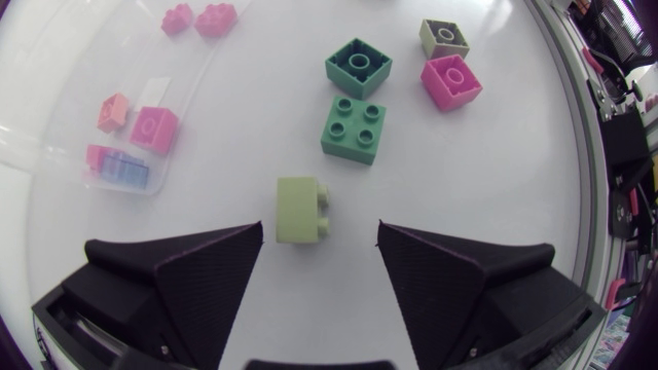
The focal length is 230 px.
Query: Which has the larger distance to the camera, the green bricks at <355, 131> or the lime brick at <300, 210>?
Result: green bricks
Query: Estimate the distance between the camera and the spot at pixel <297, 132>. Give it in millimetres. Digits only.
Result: 150
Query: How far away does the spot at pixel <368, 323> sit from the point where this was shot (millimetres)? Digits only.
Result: 113
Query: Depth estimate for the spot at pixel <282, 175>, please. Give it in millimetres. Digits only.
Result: 143
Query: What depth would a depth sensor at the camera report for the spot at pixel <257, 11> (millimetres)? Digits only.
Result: 194
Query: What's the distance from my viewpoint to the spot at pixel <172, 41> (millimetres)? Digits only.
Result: 201
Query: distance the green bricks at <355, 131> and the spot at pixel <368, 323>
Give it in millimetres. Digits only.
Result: 113
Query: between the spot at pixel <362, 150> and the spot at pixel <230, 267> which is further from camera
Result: spot at pixel <362, 150>
